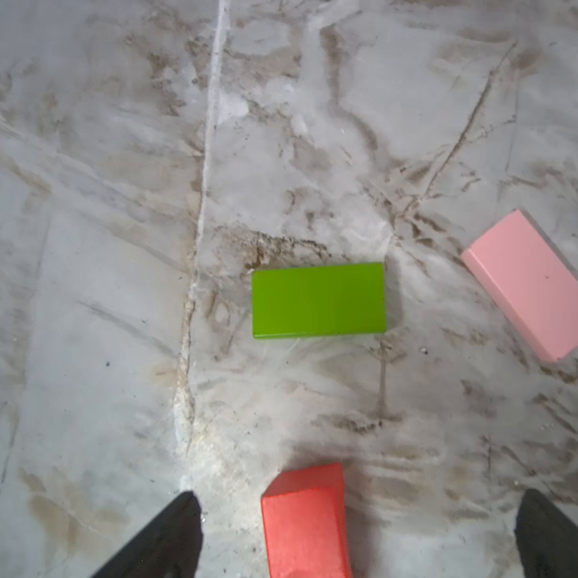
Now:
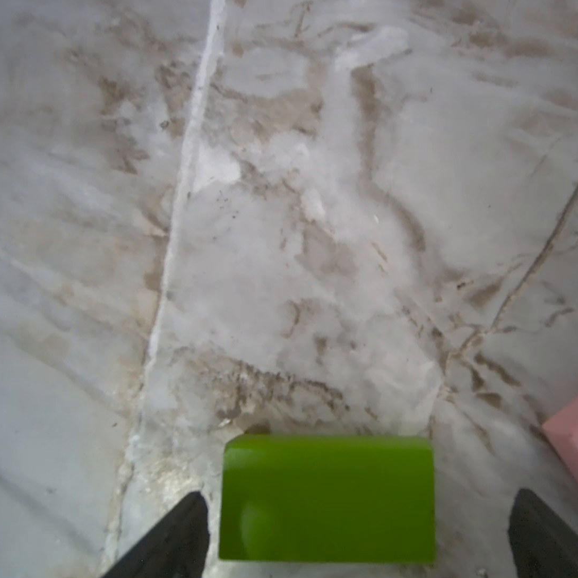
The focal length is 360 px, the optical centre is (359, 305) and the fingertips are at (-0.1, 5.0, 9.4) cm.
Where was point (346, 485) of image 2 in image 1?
[327, 287]
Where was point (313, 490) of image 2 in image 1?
[306, 292]
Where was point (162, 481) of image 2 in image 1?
[214, 310]
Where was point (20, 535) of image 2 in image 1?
[128, 349]
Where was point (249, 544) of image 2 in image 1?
[269, 327]
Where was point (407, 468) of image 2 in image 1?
[366, 275]
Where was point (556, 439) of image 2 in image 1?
[468, 261]
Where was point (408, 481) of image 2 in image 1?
[366, 282]
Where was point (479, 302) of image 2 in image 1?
[416, 180]
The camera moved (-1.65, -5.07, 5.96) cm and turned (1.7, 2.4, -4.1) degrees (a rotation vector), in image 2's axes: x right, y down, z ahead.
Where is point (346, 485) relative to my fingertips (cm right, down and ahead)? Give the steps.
Same point in image 1: (327, 287)
Lens distortion: small
Corrected for the turn = (327, 287) rotated by (-1.7, -2.4, 4.1) degrees = (313, 295)
Parallax in y = 295 - 485 = -190 px
Pixels from centre = 295 - 305 = -10 px
Depth = (focal length * move down - pixels from centre * move ahead) / parallax = (360 * (-5.07) - (-10) * 5.96) / (-190) = (-1825.2 - (-59.6)) / (-190) = -1765.6 / (-190) = 9.3 cm
Right of the camera ≈ -0.3 cm
Down from the camera ≈ 4.4 cm
From the fingertips = (right, down, depth) - fingertips = (-0.3, 4.4, 9.3) - (-0.1, 5.0, 9.4) = (-0.2, -0.6, -0.1) cm
Would the fingertips close on that exact spot? yes
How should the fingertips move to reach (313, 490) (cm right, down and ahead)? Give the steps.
Same point in image 1: (306, 292)
Lens distortion: small
Corrected for the turn = (306, 292) rotated by (-1.7, -2.4, 4.1) degrees = (291, 298)
Parallax in y = 298 - 490 = -192 px
Pixels from centre = 298 - 305 = -7 px
Depth = (focal length * move down - pixels from centre * move ahead) / parallax = (360 * (-5.07) - (-7) * 5.96) / (-192) = (-1825.2 - (-41.72)) / (-192) = -1783.48 / (-192) = 9.3 cm
Right of the camera ≈ -1.2 cm
Down from the camera ≈ 4.5 cm
From the fingertips = (right, down, depth) - fingertips = (-1.2, 4.5, 9.3) - (-0.1, 5.0, 9.4) = (-1.1, -0.5, -0.1) cm
Would the fingertips close on that exact spot? yes
